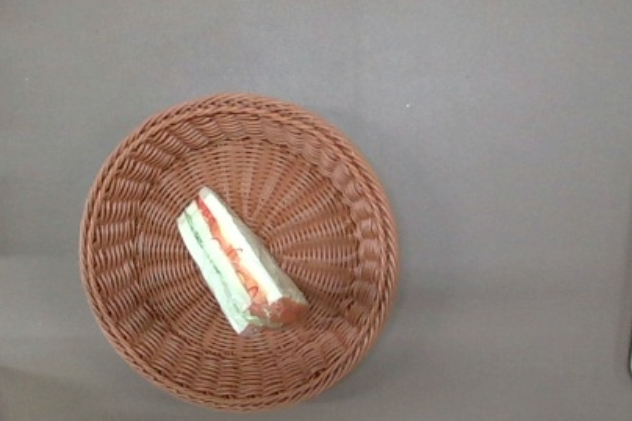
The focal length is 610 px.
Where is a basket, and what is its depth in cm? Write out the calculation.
Pixel: (293, 177)
Opposite edges: (188, 102), (289, 405)
Span in pixels = sqrt((289 - 188)^2 + (405 - 102)^2) = 319 px
True span ≈ 29.3 cm
Distance from the camera = focal length * true span / span in pixels = 610 * 29.3 / 319 = 56.0 cm
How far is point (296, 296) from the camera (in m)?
0.53
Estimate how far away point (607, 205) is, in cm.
59.5
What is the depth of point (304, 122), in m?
0.53
